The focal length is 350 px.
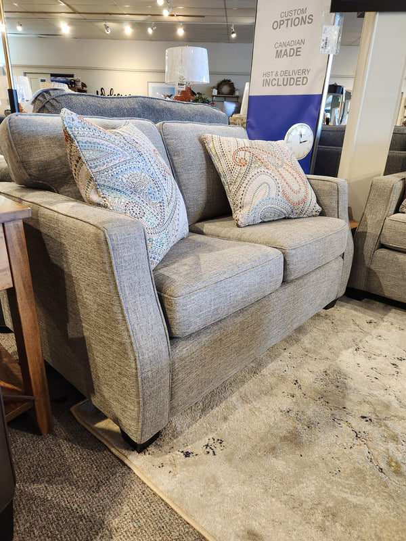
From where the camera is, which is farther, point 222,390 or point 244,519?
point 222,390

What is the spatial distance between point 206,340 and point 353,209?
1.99m

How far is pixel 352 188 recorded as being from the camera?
101 inches

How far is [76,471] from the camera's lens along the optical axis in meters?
0.92

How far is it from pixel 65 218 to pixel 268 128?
97.7 inches

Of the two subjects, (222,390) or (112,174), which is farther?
(222,390)

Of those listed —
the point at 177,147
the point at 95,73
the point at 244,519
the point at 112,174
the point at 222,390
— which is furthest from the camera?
the point at 95,73

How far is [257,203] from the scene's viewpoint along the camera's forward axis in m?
1.55

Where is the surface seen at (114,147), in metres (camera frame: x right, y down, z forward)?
(-0.25, -0.35, 1.00)

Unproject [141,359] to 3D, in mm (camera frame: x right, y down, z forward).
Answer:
(-146, 212, 845)

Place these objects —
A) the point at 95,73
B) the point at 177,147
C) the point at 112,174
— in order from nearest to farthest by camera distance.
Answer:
the point at 112,174, the point at 177,147, the point at 95,73

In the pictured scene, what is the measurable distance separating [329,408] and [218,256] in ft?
2.06

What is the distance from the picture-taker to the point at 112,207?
96 cm

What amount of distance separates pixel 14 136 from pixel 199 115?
1.06 m

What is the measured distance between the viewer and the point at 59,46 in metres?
8.16

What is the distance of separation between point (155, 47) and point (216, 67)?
143 cm

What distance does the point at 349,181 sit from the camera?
2.56 m

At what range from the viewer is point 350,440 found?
1057mm

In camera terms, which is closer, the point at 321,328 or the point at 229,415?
the point at 229,415

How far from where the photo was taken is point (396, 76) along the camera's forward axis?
229 cm

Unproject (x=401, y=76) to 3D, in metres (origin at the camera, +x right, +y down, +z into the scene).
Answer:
(1.28, -1.25, 2.28)

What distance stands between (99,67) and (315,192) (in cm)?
833

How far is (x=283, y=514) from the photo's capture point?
0.84m
